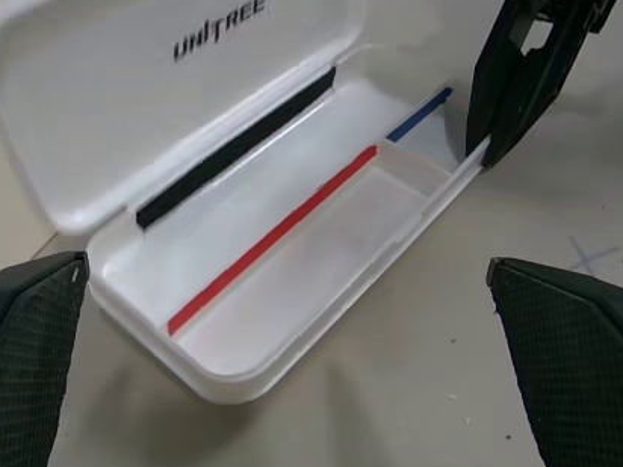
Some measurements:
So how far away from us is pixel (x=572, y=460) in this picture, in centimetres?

about 8.2 cm

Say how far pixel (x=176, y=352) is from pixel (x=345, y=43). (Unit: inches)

about 8.4 in

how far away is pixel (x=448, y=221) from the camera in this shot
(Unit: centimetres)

about 25.0 cm

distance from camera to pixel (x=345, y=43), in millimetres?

about 346 mm

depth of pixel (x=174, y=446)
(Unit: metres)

about 0.200 m

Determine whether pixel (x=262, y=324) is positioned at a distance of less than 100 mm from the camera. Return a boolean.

false

